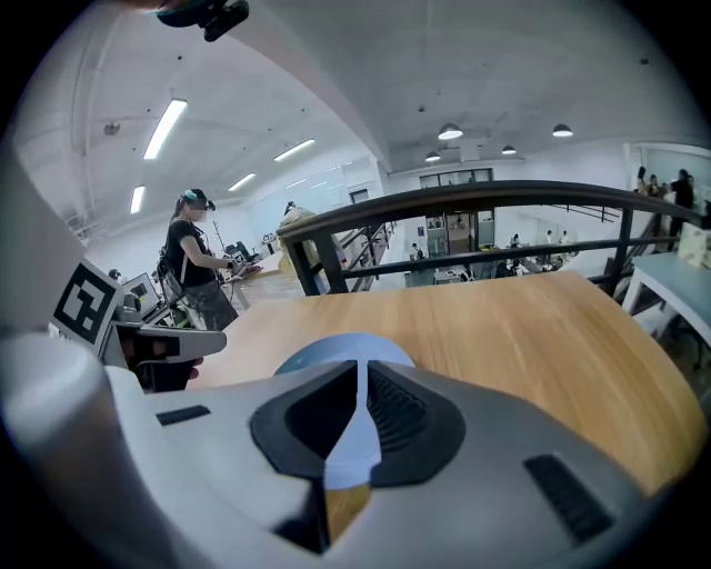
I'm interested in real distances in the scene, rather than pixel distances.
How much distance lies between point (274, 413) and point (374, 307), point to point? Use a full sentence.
The real-world distance between point (274, 413) and point (374, 307) is approximately 39.6 cm.

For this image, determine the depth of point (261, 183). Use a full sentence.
As far as I can tell, point (261, 183) is 465.9 cm from the camera.

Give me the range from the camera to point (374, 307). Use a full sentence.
The scene depth at point (374, 307) is 43.8 cm.

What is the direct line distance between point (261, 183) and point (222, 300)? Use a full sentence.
The distance from point (261, 183) to point (222, 300) is 546.1 cm.

